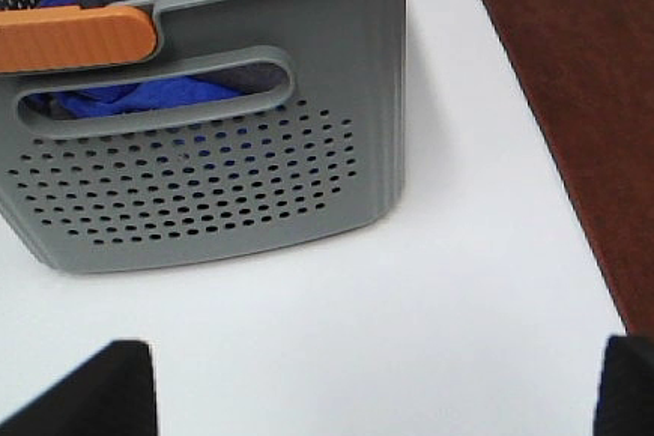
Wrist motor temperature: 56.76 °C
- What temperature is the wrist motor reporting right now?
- 56.76 °C
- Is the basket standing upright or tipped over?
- Standing upright
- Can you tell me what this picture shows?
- A grey plastic basket with small holes and an orange handle sits on a white surface with something blue inside it, next to a reddish-brown area, and dark gripper fingers show at the bottom corners.
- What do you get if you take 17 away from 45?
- 28
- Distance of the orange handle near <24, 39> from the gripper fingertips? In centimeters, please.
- about 24 cm
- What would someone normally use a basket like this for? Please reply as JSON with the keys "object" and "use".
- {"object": "basket", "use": "holding and carrying items"}
